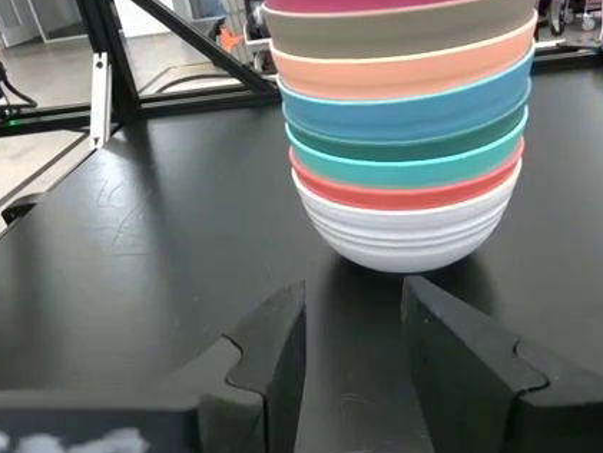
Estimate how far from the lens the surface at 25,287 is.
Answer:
It's roughly 38.8 cm from the lens.
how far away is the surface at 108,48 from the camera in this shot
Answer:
71.1 cm or so.
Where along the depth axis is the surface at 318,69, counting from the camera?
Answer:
23.4 cm from the camera.
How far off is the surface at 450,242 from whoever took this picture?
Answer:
Close to 27.8 cm.
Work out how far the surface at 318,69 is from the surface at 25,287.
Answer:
Estimated: 31.4 cm.
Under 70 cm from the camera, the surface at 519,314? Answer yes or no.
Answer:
Yes
